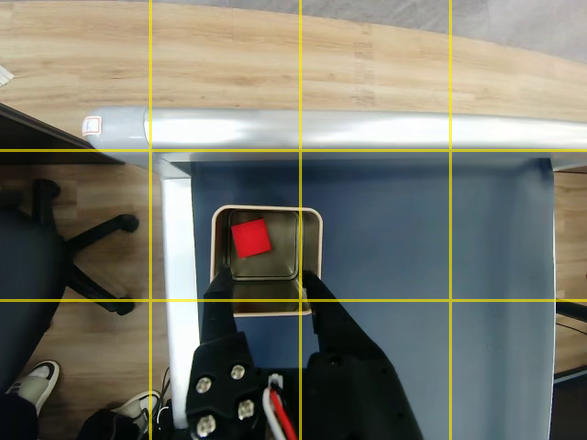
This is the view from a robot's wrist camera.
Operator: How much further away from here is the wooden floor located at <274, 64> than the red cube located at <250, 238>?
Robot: By about 620 mm.
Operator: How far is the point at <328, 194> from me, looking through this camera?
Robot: It's about 252 mm away.
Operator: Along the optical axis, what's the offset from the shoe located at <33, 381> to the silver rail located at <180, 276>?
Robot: Something like -486 mm.
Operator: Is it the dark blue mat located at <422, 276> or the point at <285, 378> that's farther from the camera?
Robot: Farther: the dark blue mat located at <422, 276>
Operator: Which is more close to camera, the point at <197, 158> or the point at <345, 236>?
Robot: The point at <197, 158> is the nearer one.
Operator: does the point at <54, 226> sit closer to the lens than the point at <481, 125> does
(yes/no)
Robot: No.
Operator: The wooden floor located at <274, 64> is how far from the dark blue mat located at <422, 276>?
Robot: Just about 884 mm.
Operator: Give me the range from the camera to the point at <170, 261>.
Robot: The depth is 223 mm.
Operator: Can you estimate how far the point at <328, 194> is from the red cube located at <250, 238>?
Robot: Roughly 99 mm in a straight line.
